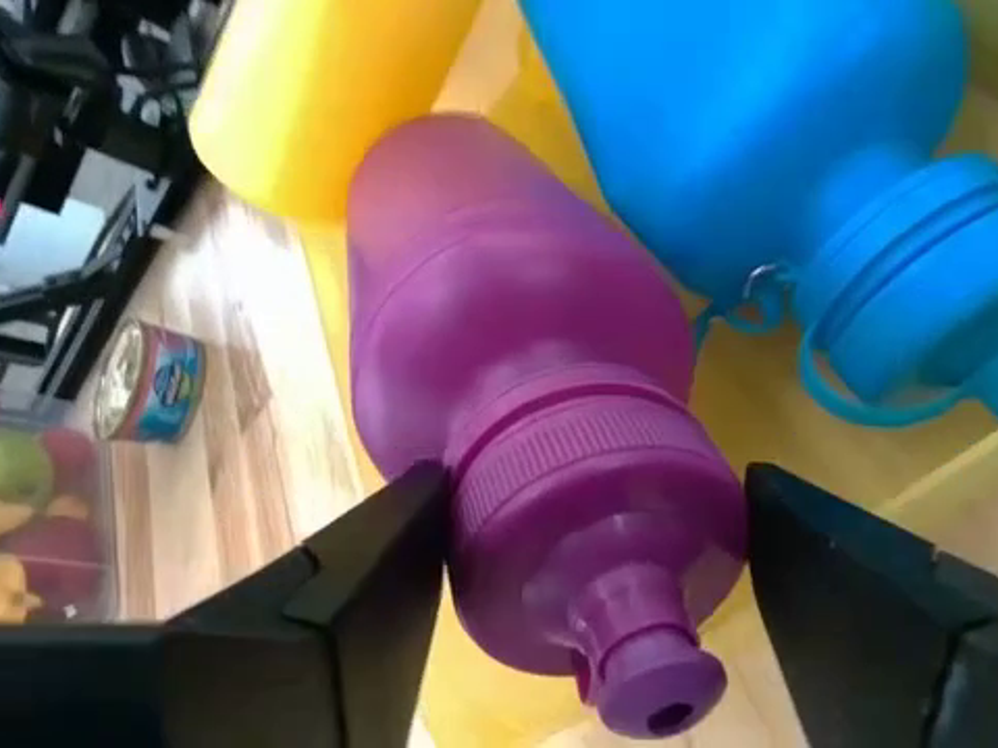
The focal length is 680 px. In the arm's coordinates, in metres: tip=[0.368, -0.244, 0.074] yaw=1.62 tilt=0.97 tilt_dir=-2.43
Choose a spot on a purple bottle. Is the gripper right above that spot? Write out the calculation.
Purple bottle: at (541, 449)
Where the gripper would land: (595, 492)
Gap right in the image ≈ 0.006 m (as if seen from straight overhead; perspective puts the point's pixel left of the landing spot)
Gap up in the image ≈ 0.002 m
Image right, in the arm's axes = (cos(yaw), sin(yaw)) = (cos(1.62), sin(1.62)) = (-0.049, 0.999)
Image up, in the arm's axes = (-sin(yaw), cos(yaw)) = (-0.999, -0.049)
Move = gap right * image right + gap up * image up = 0.006 * (-0.049, 0.999) + 0.002 * (-0.999, -0.049) = (-0.002, 0.006) m
Target = tip + move = (0.368, -0.244) + (-0.002, 0.006) = (0.366, -0.238) m
Distance to move = sqrt((-0.002)^2 + 0.006^2) = 0.006 m
Lined up (within 0.02 m)? 0.006 < 0.02, so yes
